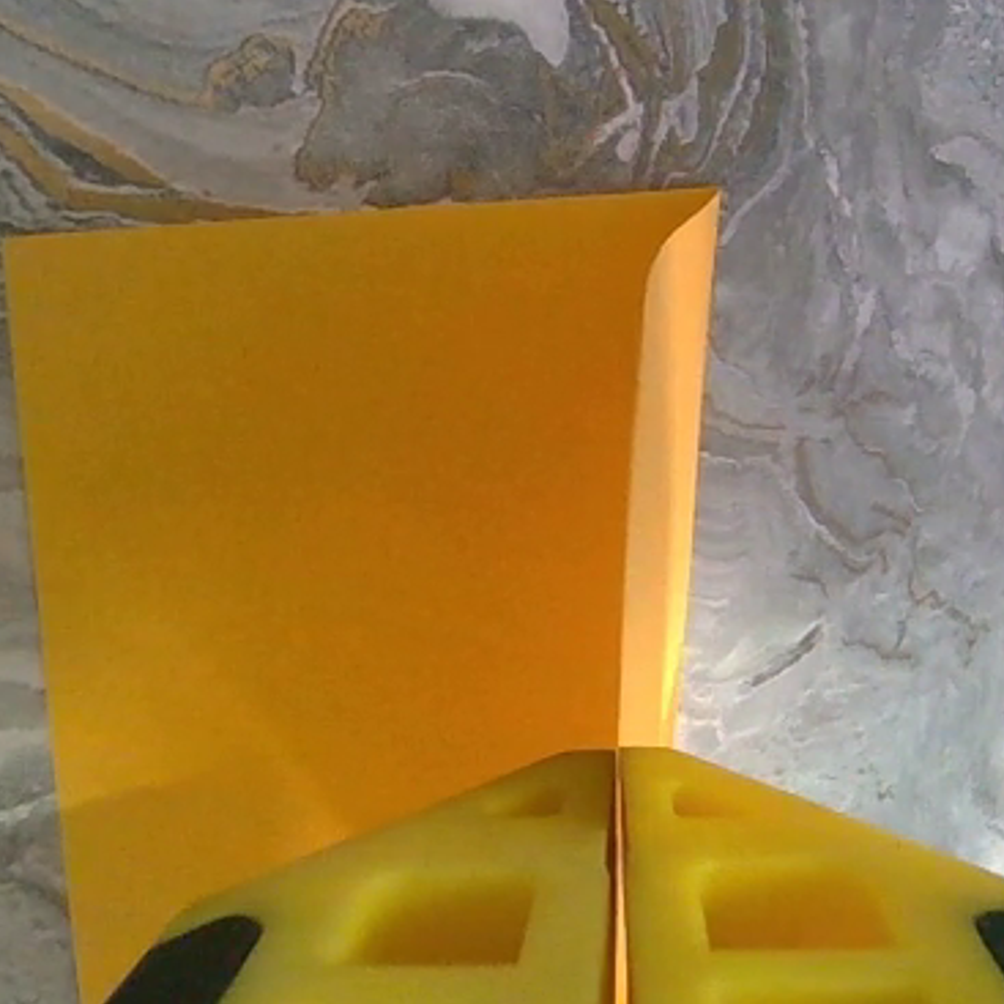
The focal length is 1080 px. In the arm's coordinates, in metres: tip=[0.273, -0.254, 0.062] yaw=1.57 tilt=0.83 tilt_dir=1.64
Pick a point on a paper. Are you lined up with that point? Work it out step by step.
Paper: pixel (362, 463)
Spot straight below the gripper: (416, 677)
Gap right in the image ~ -0.001 m
Gap up in the image ~ 0.023 m
Image right, in the arm's axes = (cos(yaw), sin(yaw)) = (cos(1.57), sin(1.57)) = (0.001, 1.000)
Image up, in the arm's axes = (-sin(yaw), cos(yaw)) = (-1.000, 0.001)
Move = gap right * image right + gap up * image up = -0.001 * (0.001, 1.000) + 0.023 * (-1.000, 0.001) = (-0.023, -0.001) m
Target = tip + move = (0.273, -0.254) + (-0.023, -0.001) = (0.250, -0.255) m
Length of the move = sqrt((-0.023)**2 + (-0.001)**2) = 0.023 m
Lined up (within 0.02 m)? 0.023 >= 0.02, so no
